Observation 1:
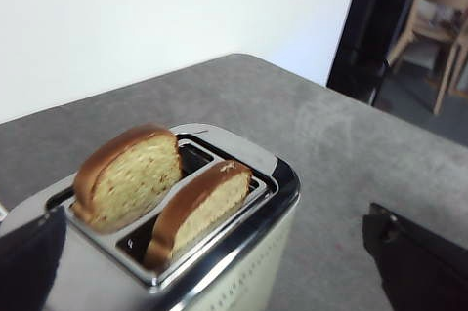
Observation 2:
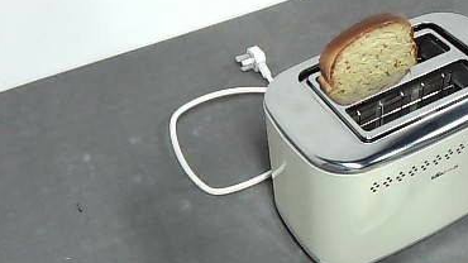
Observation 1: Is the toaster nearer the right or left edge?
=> left
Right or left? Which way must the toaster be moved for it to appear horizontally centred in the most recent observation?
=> left
